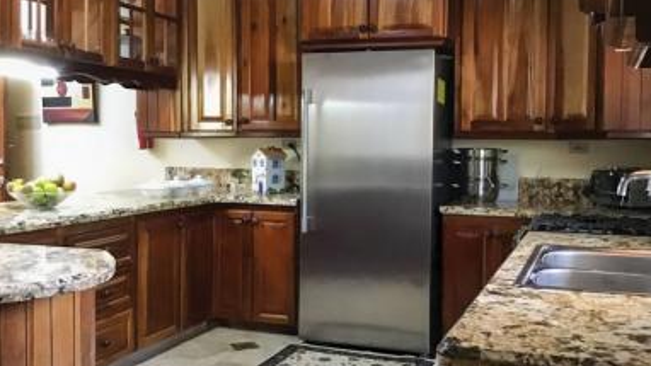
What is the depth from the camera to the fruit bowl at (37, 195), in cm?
333.6
